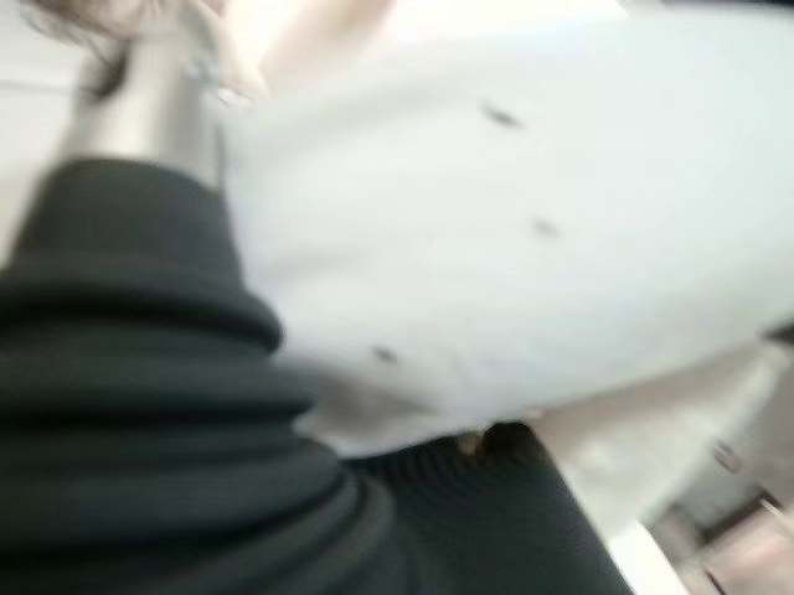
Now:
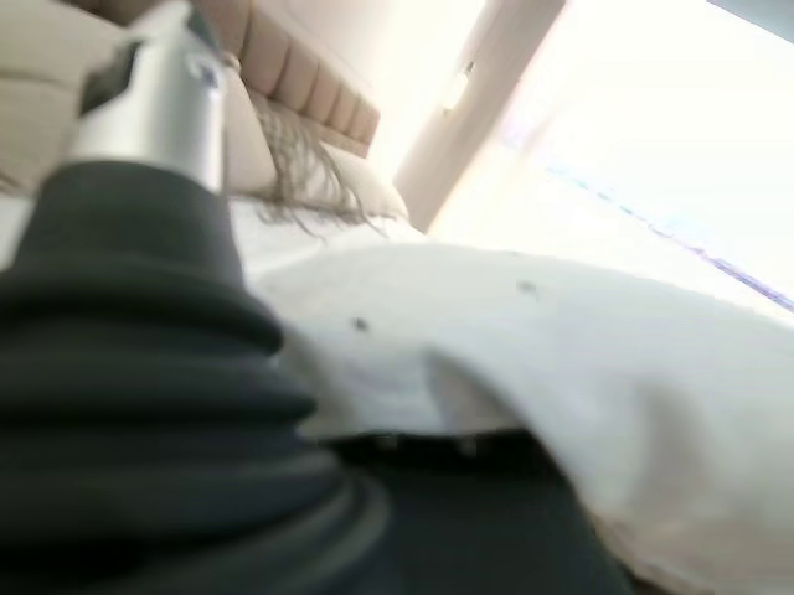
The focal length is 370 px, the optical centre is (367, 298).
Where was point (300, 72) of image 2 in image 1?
out of view
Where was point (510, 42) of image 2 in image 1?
out of view
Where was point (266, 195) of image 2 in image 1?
[63, 0]
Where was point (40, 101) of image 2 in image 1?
out of view
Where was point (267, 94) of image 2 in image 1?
out of view
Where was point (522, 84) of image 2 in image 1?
out of view
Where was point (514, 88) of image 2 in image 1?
out of view
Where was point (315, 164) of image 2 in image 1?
out of view
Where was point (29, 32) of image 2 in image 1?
out of view
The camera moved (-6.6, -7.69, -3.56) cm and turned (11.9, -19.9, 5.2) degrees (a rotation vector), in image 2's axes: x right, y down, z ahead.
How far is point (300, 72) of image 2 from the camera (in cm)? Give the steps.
Match in image 1: out of view, so can't triangulate
Depth by eye: about 127.2 cm
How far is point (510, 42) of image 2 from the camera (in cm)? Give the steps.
Match in image 1: out of view, so can't triangulate
Depth by eye: about 228.8 cm
